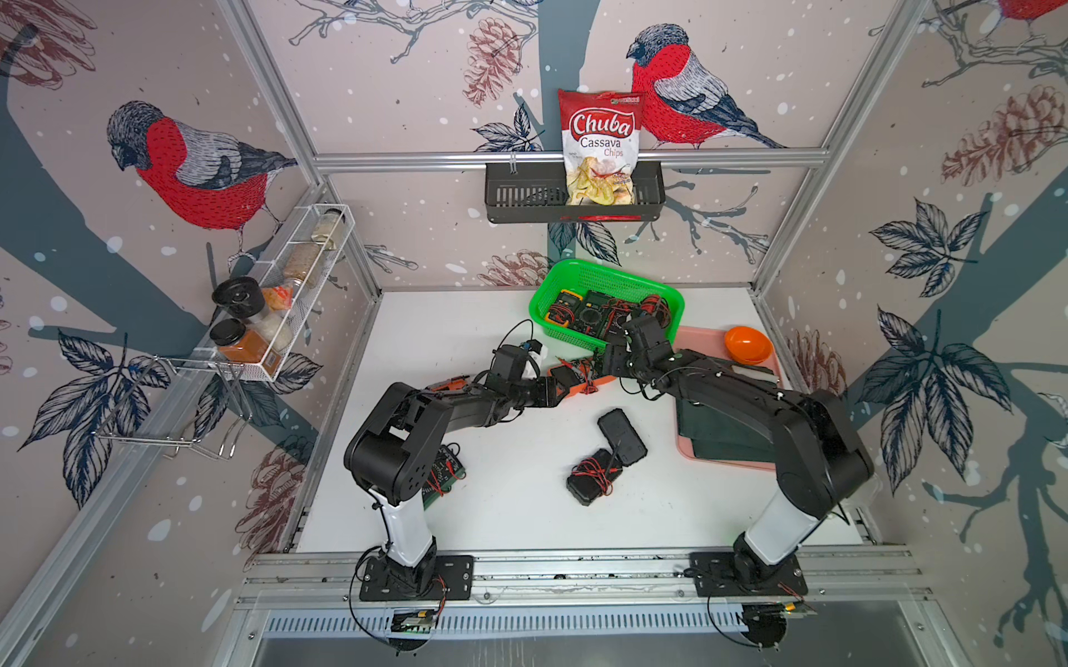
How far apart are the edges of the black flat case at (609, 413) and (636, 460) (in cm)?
11.4
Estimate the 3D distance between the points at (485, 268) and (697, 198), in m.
0.631
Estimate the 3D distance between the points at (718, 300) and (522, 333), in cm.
70.6
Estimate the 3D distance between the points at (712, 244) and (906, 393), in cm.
59.1
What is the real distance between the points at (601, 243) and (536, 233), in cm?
19.5
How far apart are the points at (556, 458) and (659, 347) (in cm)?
35.6
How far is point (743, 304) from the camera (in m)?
1.210
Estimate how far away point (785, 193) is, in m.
1.072
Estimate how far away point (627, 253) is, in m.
1.213
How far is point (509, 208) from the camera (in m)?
0.945
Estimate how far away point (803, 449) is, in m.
0.468
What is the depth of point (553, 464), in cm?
88.0
